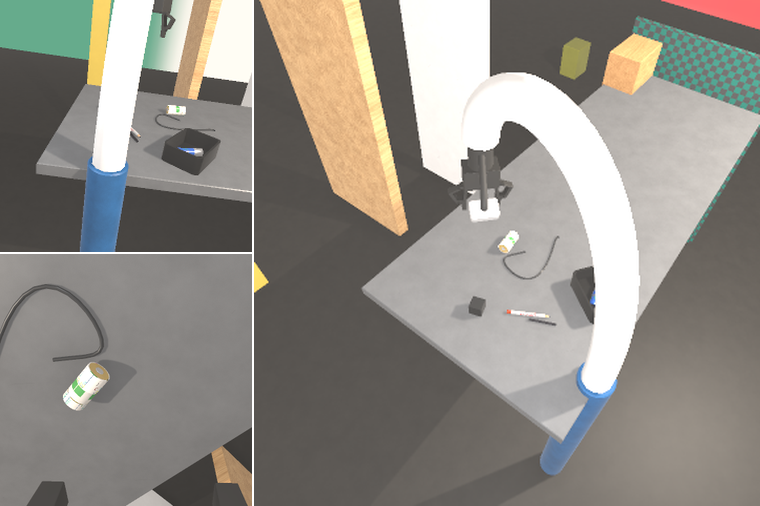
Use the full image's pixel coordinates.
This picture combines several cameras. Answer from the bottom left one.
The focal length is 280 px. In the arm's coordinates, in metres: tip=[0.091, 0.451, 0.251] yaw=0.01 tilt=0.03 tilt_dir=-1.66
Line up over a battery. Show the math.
Battery: at (86, 386)
Where the gripper would land: (155, 322)
Gap right in the picture ≈ -0.087 m
Gap up in the picture ≈ -0.073 m
Picture right, in the arm's axes = (cos(yaw), sin(yaw)) = (cos(0.01), sin(0.01)) = (1.000, 0.010)
Picture up, in the arm's axes = (-sin(yaw), cos(yaw)) = (-0.010, 1.000)
Move = gap right * picture right + gap up * picture up = -0.087 * (1.000, 0.010) + (-0.073) * (-0.010, 1.000) = (-0.086, -0.074) m
Goal = tip + move = (0.091, 0.451) + (-0.086, -0.074) = (0.005, 0.377) m
Distance to move = sqrt((-0.086)^2 + (-0.074)^2) = 0.113 m
Lined up already (within 0.02 m)? 0.113 >= 0.02, so no
